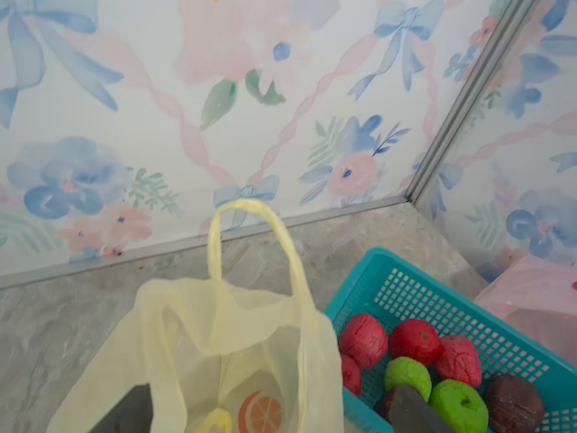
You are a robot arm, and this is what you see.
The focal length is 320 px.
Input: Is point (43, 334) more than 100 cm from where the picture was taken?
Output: no
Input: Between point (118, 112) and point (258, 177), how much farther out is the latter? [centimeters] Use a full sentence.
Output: From the camera, point (258, 177) is more distant than point (118, 112) by 19 cm.
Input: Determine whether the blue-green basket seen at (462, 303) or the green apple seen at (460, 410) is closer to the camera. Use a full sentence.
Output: Out of the blue-green basket seen at (462, 303) and the green apple seen at (460, 410), closest to the camera is the green apple.
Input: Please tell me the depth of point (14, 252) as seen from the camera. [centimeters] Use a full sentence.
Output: From where the picture was taken, point (14, 252) is about 48 cm away.
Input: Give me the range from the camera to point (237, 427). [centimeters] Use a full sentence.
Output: The depth of point (237, 427) is 35 cm.
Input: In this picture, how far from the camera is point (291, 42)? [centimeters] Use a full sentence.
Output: The z-distance from the camera to point (291, 42) is 49 cm.
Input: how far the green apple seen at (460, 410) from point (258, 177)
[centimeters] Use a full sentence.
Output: The Euclidean distance from the green apple seen at (460, 410) to point (258, 177) measures 47 cm.
